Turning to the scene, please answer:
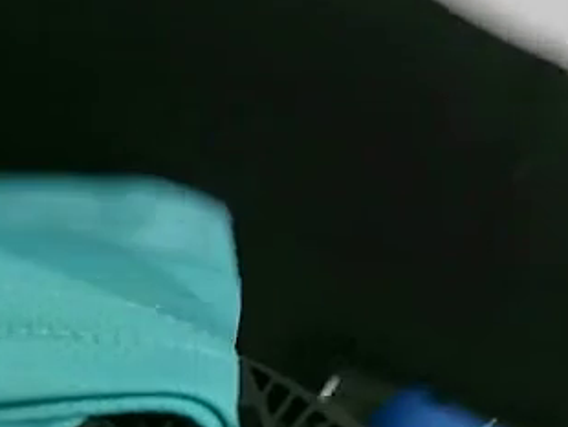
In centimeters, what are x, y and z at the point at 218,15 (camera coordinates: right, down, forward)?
(-2.2, -6.6, 28.1)

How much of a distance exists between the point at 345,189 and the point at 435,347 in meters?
0.059

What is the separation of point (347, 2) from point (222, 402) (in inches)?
8.23

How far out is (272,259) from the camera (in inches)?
10.01

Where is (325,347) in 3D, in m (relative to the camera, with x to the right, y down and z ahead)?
(0.013, 0.041, 0.249)

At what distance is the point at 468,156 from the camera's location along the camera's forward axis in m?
0.292

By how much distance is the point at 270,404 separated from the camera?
0.121 metres

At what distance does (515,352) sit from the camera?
0.268m

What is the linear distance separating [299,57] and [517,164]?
0.087 meters

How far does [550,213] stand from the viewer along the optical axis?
0.961 feet

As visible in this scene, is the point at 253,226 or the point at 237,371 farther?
the point at 253,226

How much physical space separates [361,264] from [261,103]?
0.063m

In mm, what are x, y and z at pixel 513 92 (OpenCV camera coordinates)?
(86, -45, 309)

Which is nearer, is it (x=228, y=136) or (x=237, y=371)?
(x=237, y=371)

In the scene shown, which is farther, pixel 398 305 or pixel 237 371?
pixel 398 305

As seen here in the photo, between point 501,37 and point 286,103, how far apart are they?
0.316ft

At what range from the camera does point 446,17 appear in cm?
31.2

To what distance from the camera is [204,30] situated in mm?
277

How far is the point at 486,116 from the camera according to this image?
30.0 cm

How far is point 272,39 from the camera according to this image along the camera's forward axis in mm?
284

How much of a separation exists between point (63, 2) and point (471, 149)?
0.146 m
